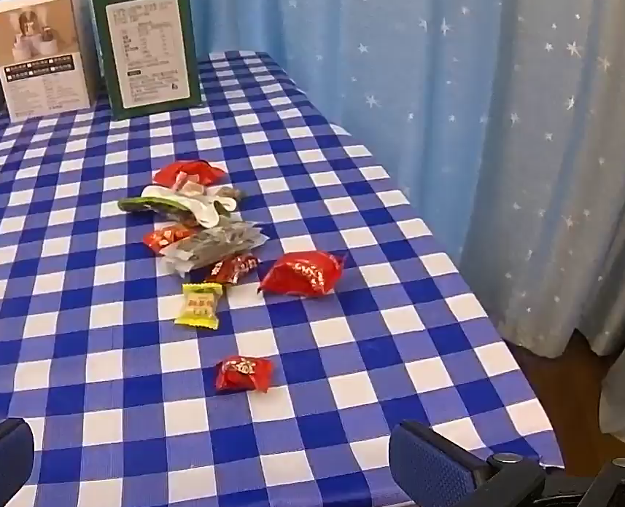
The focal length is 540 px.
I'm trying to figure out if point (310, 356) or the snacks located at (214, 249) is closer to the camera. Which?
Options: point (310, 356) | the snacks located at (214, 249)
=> point (310, 356)
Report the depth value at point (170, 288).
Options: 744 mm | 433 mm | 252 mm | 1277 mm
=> 433 mm
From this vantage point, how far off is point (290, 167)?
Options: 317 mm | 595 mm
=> 595 mm
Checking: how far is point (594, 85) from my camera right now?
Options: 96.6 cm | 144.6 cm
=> 96.6 cm
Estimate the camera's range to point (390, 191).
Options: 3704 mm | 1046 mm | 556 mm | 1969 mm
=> 556 mm
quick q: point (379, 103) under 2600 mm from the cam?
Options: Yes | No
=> Yes
